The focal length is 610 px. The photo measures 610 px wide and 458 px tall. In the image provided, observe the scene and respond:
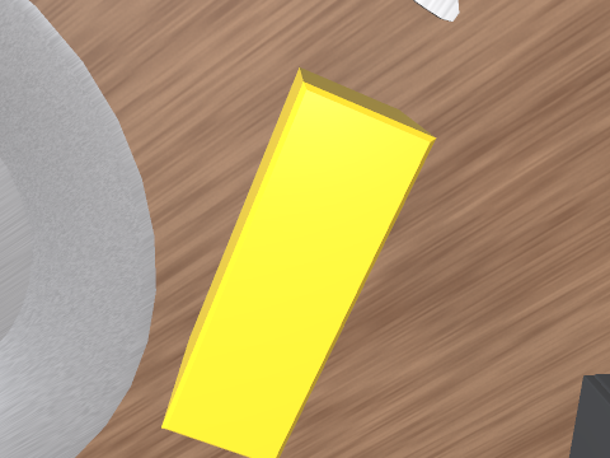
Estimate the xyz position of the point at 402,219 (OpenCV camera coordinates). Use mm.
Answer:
(29, -3, 185)

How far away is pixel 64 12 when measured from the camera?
0.163 m

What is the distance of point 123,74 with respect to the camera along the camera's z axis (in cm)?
16.9

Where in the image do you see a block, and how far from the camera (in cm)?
(295,265), 13.7 cm

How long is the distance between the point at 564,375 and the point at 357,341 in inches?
2.74

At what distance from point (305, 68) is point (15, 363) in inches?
4.97

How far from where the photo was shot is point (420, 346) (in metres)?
0.198

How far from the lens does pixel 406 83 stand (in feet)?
0.564

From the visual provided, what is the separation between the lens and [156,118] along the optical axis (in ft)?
0.568

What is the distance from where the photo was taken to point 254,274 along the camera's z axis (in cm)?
13.7

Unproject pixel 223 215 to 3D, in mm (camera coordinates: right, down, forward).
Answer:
(-25, -4, 183)

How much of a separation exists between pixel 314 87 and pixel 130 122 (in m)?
0.070

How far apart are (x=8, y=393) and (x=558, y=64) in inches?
7.51

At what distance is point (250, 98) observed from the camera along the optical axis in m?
0.172

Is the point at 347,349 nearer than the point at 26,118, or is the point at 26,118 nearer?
the point at 26,118

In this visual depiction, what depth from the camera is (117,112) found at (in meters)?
0.172

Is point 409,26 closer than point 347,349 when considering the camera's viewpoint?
Yes

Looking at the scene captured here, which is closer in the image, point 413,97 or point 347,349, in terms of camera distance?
point 413,97
